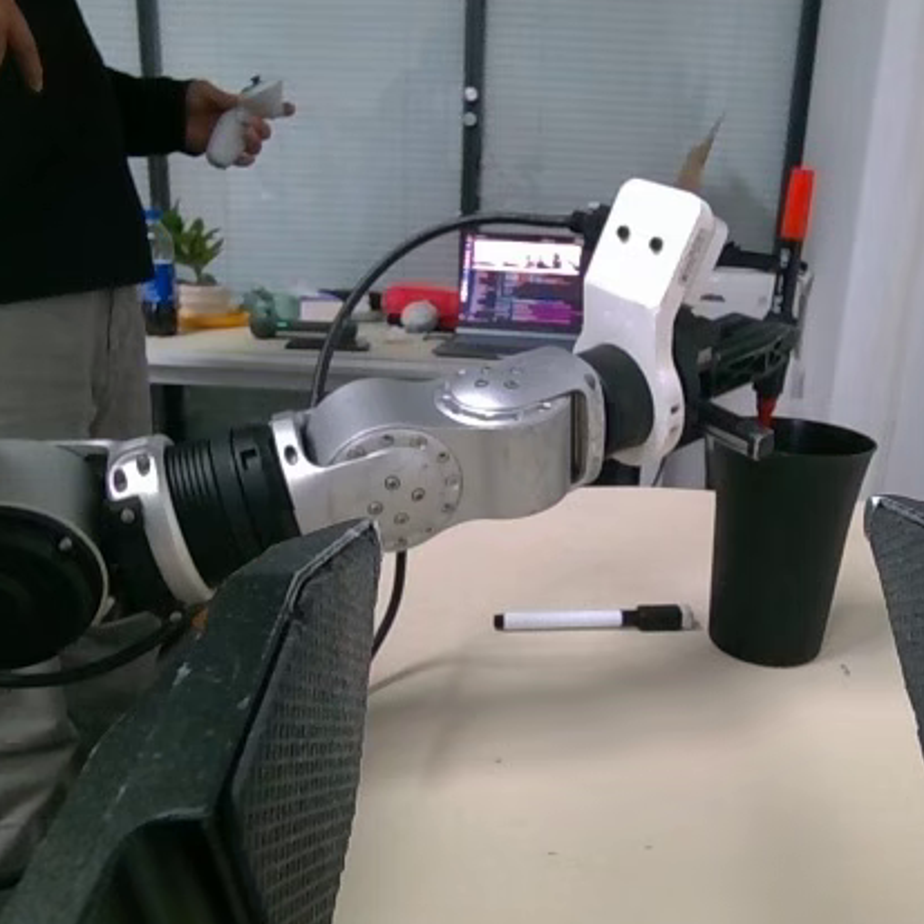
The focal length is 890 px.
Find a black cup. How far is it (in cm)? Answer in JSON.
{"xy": [784, 504], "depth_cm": 40.6}
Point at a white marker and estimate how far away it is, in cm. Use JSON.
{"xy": [649, 616], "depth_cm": 47.4}
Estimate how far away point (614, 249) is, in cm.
36.9
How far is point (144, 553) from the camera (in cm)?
31.1
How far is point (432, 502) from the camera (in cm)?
33.4
